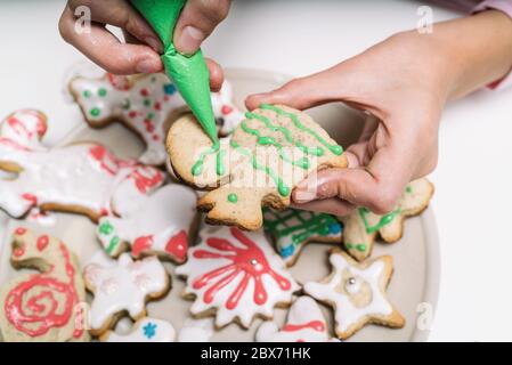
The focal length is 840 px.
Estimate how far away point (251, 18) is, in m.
0.609
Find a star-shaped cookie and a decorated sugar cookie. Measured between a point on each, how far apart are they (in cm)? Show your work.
Star-shaped cookie: at (357, 293), depth ≈ 48.0 cm
Decorated sugar cookie: at (251, 162), depth ≈ 42.5 cm
Offset across the image ≈ 9.5 cm
Depth offset = 48.0 - 42.5 = 5.5 cm
Straight-line distance = √(offset across the image² + depth offset²) = √(9.5² + 5.5²) = 11.0 cm
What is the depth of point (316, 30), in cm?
60.7
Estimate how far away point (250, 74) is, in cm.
54.0
